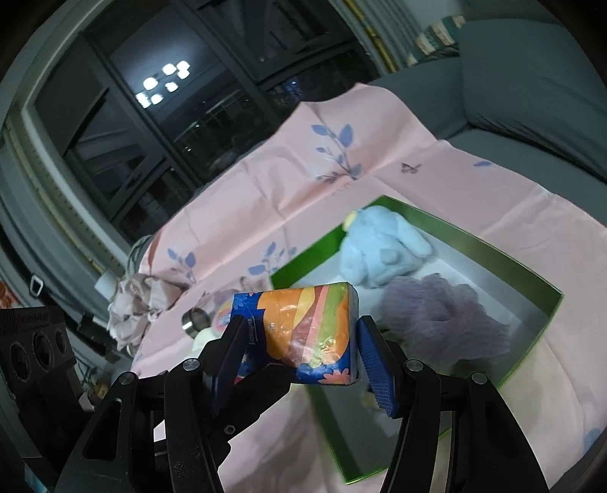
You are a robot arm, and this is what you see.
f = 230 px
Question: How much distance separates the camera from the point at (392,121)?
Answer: 51.9 centimeters

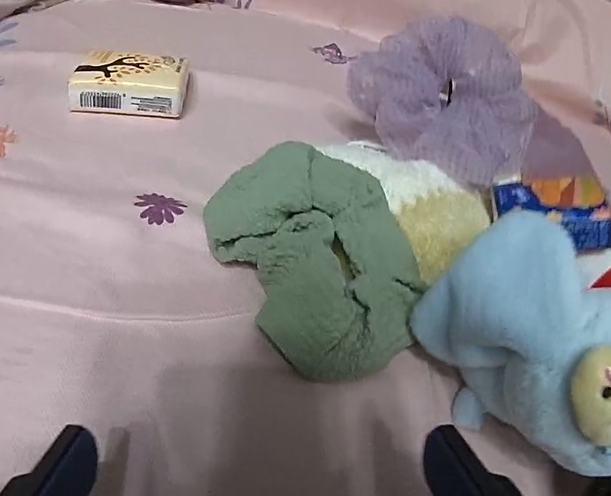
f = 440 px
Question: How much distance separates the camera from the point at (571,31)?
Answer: 50.5 centimeters

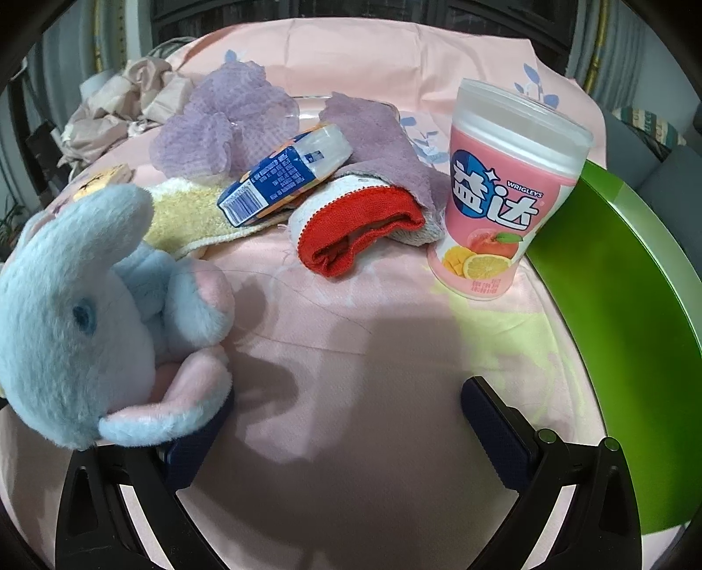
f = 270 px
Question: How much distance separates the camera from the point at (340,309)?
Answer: 10.6 centimeters

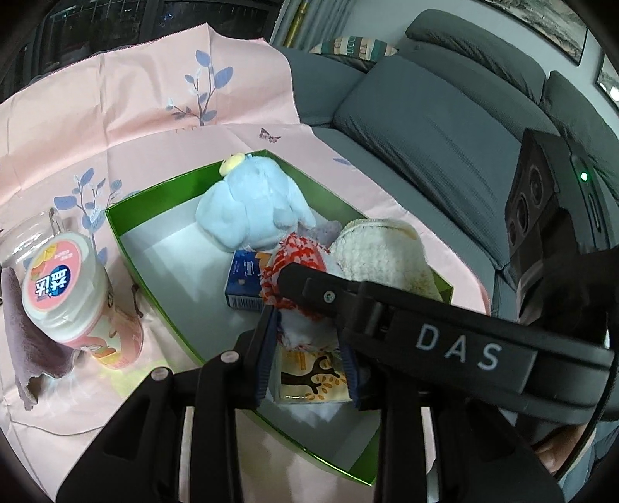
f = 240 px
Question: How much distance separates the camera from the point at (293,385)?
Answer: 15.0 centimeters

